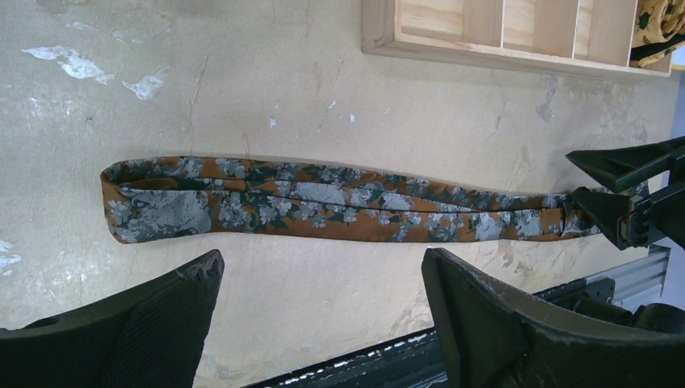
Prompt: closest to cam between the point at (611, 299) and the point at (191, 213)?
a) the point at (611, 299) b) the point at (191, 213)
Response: b

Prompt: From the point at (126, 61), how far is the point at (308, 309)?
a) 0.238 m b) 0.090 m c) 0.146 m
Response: a

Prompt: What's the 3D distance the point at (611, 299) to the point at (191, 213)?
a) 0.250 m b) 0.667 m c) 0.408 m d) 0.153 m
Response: b

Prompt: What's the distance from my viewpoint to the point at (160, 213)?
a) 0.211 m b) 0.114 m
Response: a

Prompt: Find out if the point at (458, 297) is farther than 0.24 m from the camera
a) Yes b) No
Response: b

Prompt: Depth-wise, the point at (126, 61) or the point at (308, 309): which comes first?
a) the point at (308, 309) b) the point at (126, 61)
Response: b

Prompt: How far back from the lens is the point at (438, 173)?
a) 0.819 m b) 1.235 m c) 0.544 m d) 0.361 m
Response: d

